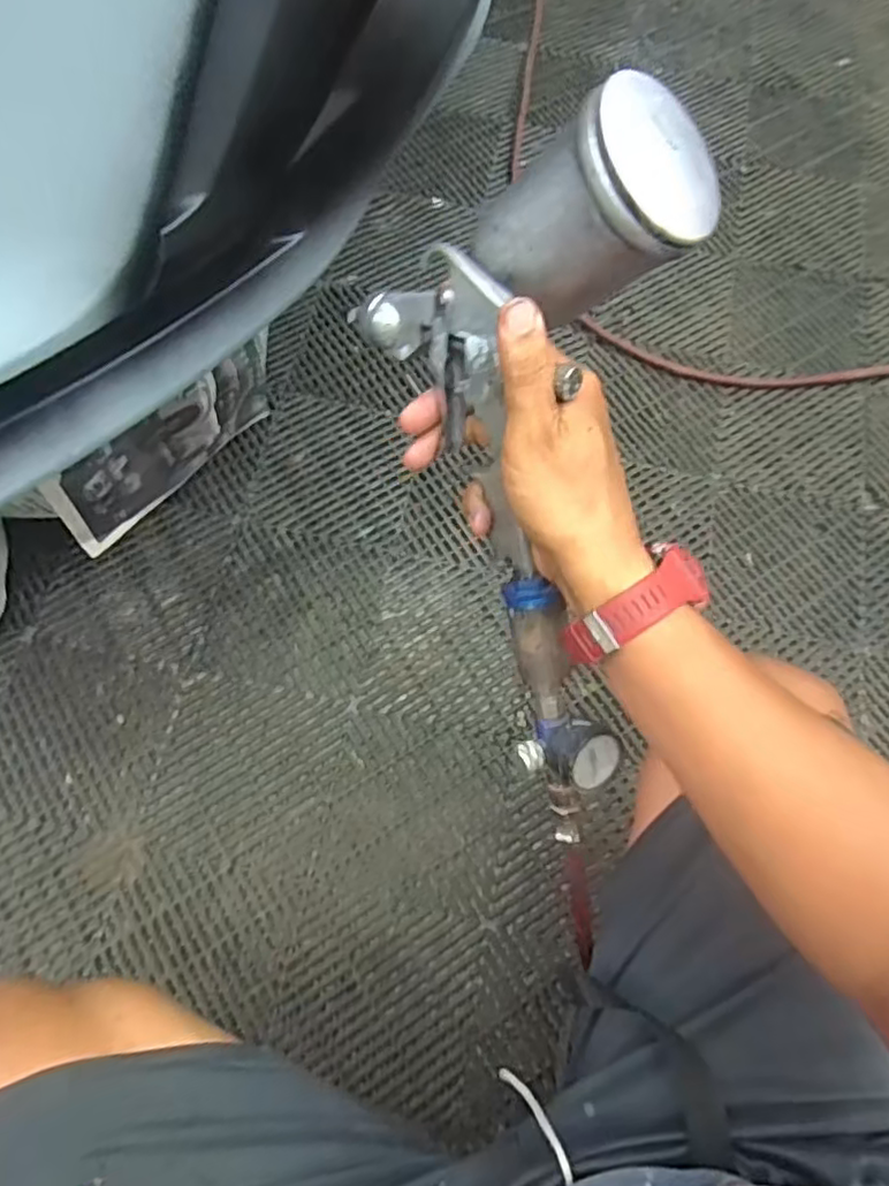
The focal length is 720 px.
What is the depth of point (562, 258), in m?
0.34
